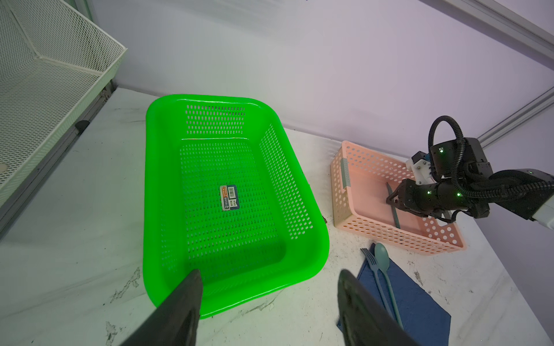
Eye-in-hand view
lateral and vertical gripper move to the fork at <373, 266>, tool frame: 221mm to the right, 271mm down
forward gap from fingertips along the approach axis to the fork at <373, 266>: 222mm
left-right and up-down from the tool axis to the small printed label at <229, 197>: 85mm to the left, 144mm down
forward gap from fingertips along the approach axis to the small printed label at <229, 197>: 283mm
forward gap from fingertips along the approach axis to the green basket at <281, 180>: 300mm
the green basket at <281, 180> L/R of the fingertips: Right
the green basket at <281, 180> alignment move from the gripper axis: 25mm to the right, 115mm down
